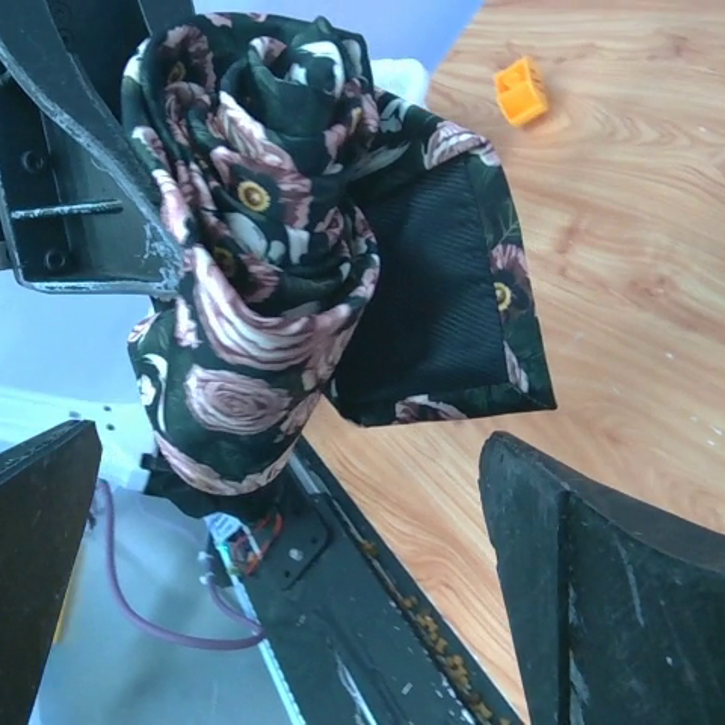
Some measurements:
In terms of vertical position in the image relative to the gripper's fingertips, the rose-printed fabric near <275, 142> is further up.
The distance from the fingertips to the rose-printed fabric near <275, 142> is 0.06 m.
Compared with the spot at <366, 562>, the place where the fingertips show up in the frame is higher.
